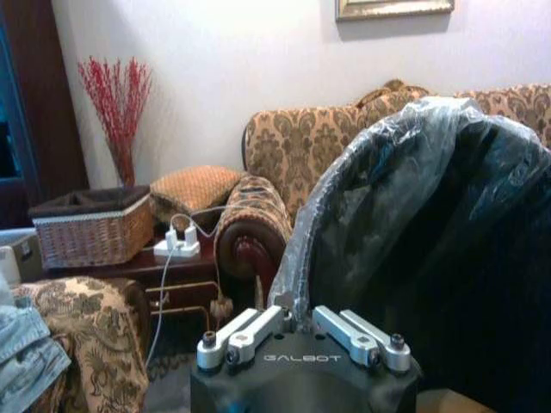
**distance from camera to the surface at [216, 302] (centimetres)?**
127.0 centimetres

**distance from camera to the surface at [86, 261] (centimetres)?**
129.6 centimetres

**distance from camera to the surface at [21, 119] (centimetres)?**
153.1 centimetres

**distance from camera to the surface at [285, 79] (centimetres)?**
195.4 centimetres

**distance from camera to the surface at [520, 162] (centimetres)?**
23.2 centimetres

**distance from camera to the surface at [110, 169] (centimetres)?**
201.4 centimetres

